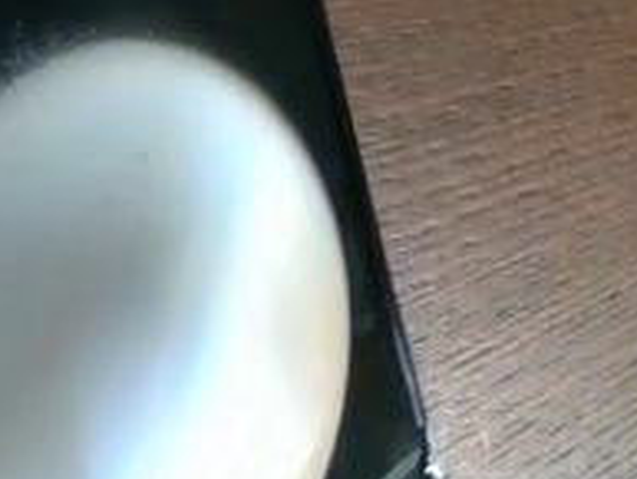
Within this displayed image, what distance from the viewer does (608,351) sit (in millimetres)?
167

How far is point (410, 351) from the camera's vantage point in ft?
0.465

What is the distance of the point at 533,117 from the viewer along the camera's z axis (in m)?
0.150

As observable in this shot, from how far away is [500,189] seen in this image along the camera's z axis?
149 millimetres

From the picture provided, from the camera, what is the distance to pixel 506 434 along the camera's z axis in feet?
0.508

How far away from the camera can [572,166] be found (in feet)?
0.516

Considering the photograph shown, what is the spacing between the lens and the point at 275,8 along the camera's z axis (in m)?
0.104

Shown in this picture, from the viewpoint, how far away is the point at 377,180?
13.5 cm

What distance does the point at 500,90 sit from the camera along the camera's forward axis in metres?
0.146
